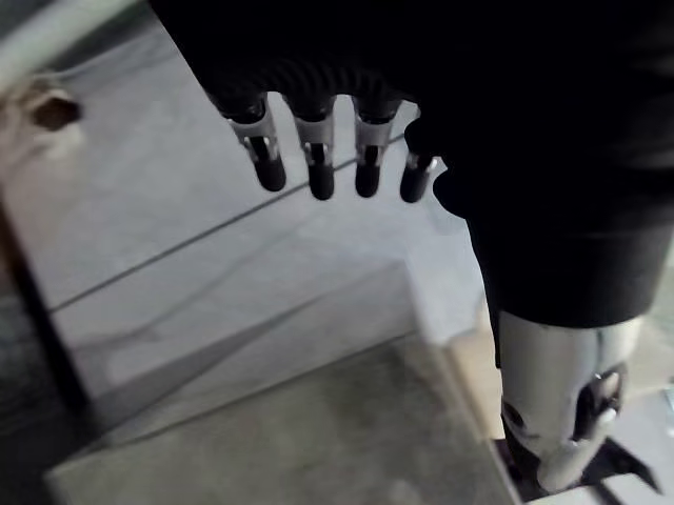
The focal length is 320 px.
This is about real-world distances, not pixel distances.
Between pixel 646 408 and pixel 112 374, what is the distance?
907 mm

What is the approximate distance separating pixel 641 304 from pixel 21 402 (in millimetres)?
875

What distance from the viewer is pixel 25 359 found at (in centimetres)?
60.7

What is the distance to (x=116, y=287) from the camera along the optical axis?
1.979 feet

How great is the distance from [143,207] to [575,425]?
69.1cm

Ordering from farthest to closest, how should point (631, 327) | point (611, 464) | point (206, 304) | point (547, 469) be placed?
point (206, 304) → point (611, 464) → point (547, 469) → point (631, 327)

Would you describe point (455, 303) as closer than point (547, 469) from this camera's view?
No

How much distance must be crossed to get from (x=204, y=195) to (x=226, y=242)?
0.318 feet

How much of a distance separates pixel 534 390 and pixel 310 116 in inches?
4.85

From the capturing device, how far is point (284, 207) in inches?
21.68

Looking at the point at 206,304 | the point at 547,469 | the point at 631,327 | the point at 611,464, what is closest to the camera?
the point at 631,327

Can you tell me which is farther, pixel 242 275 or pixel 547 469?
pixel 242 275

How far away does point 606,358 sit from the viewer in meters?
0.071

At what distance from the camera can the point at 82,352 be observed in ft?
2.025

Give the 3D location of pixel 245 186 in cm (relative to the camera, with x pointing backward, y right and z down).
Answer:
(-56.2, -18.2, -13.5)

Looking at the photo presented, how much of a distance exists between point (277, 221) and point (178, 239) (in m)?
0.194

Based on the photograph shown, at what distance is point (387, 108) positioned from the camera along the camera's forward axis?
0.403 ft

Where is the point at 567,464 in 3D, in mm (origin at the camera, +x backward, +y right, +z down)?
(-99, 69, 64)

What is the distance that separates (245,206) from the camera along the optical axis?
56.2cm

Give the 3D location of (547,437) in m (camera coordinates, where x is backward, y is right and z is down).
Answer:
(-0.094, 0.059, 0.052)

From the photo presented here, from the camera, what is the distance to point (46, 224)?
2.053 ft

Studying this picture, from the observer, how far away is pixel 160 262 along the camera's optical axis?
0.588m
